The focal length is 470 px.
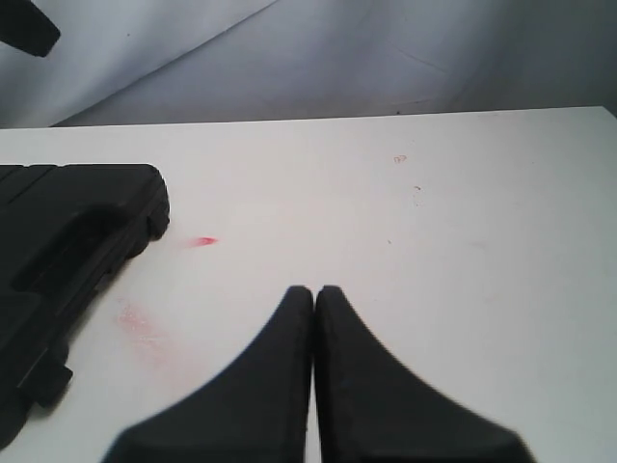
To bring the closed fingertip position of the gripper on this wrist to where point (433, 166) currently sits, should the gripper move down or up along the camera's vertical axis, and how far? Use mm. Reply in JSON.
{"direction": "up", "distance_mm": 86}

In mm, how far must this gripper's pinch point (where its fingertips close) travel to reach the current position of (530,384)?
251

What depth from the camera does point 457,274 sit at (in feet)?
1.31

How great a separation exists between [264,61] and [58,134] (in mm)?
409

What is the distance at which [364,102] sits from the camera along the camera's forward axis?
97.2cm

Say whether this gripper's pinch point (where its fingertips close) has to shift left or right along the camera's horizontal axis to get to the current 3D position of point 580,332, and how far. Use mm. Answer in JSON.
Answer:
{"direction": "right", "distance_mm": 193}

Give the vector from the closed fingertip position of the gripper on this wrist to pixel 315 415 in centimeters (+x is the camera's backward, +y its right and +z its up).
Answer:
(-18.2, 0.4, -9.5)

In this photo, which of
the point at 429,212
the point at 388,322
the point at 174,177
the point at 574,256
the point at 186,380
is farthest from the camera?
the point at 174,177

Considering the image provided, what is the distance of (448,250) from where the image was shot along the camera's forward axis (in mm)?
424

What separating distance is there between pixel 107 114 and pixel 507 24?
32.12 inches

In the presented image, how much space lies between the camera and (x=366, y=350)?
3.26 inches

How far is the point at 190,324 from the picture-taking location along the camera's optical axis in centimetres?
37.4

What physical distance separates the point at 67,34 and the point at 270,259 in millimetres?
766

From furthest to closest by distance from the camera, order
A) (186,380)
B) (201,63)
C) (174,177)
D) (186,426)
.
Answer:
(201,63)
(174,177)
(186,380)
(186,426)

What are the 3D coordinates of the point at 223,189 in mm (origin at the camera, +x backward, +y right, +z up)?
(-541, -96, 25)

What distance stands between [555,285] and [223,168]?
37.8cm

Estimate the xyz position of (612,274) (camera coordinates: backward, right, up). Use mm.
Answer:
(-388, 247, -51)

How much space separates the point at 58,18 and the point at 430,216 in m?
0.83

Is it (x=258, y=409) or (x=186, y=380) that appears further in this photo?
(x=186, y=380)

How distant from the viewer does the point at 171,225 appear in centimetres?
48.9

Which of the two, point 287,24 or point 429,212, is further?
point 287,24

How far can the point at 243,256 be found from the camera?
0.44 meters

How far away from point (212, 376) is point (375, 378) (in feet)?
0.94

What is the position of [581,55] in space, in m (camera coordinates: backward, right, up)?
(-0.882, 0.504, 0.287)

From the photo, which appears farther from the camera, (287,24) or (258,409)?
(287,24)

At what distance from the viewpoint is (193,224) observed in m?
0.49

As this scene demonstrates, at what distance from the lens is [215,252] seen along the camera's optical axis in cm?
44.7
